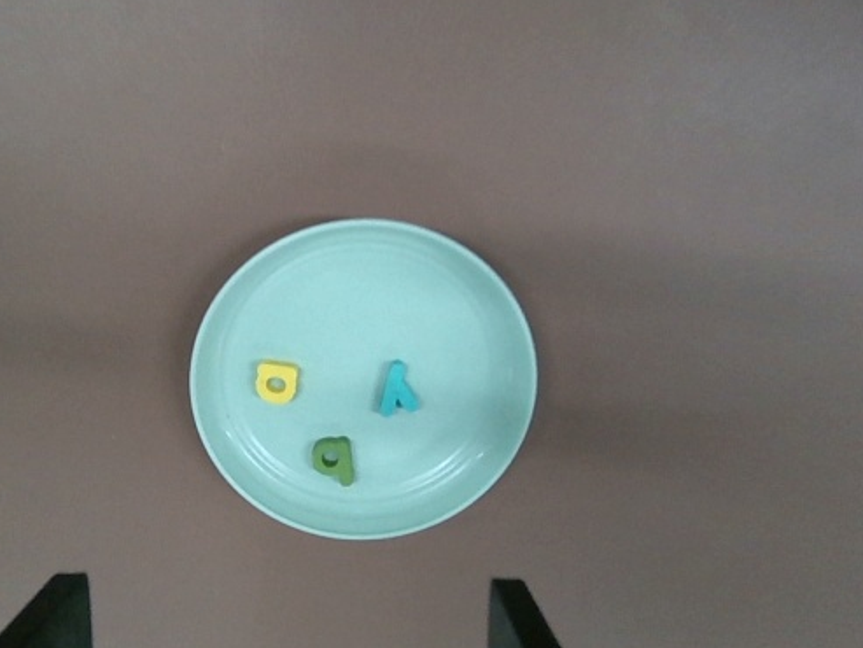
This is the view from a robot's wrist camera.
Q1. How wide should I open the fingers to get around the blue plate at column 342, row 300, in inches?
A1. about 7.8 inches

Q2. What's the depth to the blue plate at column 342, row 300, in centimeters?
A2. about 39.2 centimeters

